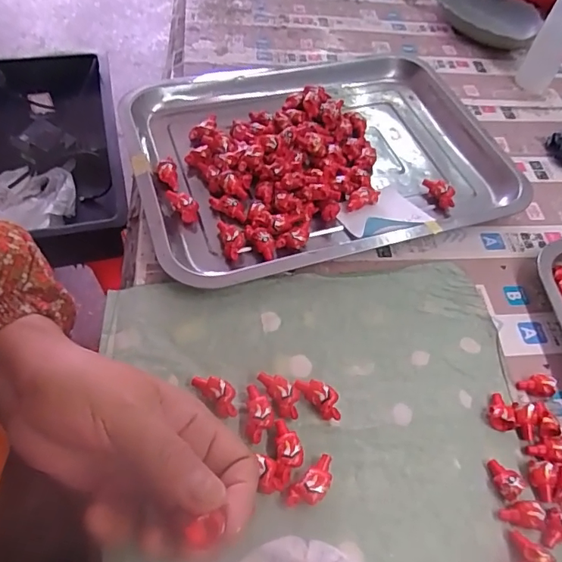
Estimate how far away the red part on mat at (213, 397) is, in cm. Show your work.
Edges: (198, 376), (232, 417)
Physical size ≈ 3.6 cm
Apparent size = sqrt((232 - 198)^2 + (417 - 376)^2) = 53 px
Focal length ≈ 490 px
Distance from the camera = focal length * physical size / apparent size = 490 * 3.6 / 53 = 33.3 cm
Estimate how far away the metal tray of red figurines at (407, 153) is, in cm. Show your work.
Edges: (153, 248), (510, 158)
Physical size ≈ 36.4 cm
Apparent size = sqrt((510 - 153)^2 + (248 - 158)^2) = 368 px
Distance from the camera = focal length * physical size / apparent size = 490 * 36.4 / 368 = 48.5 cm
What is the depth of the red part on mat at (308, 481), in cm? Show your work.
Edges: (331, 457), (286, 502)
Physical size ≈ 4.0 cm
Apparent size = sqrt((331 - 286)^2 + (502 - 457)^2) = 64 px
Distance from the camera = focal length * physical size / apparent size = 490 * 4.0 / 64 = 30.6 cm
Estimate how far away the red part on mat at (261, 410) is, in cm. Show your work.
Edges: (254, 385), (252, 444)
Physical size ≈ 4.0 cm
Apparent size = sqrt((254 - 252)^2 + (444 - 385)^2) = 59 px
Distance from the camera = focal length * physical size / apparent size = 490 * 4.0 / 59 = 33.2 cm
